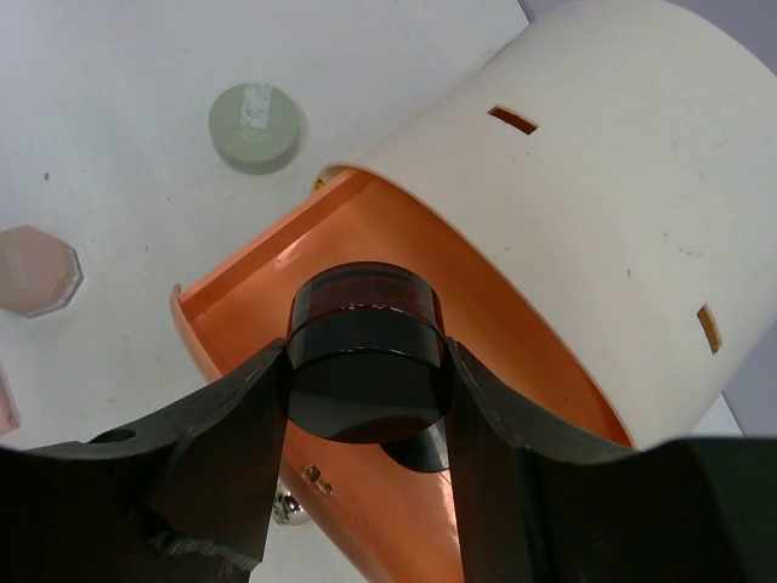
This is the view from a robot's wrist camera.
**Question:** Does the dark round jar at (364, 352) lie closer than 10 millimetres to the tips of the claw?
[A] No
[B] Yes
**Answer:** A

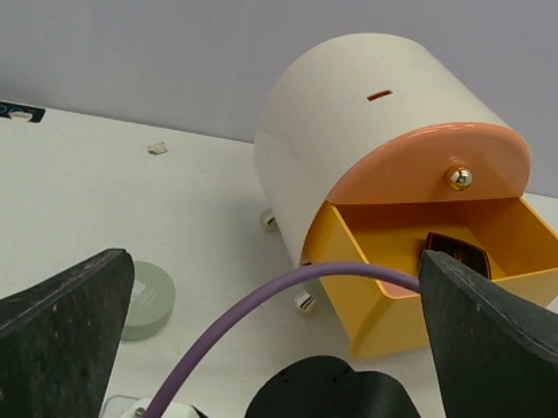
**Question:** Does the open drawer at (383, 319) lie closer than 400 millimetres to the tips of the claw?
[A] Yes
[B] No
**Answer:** A

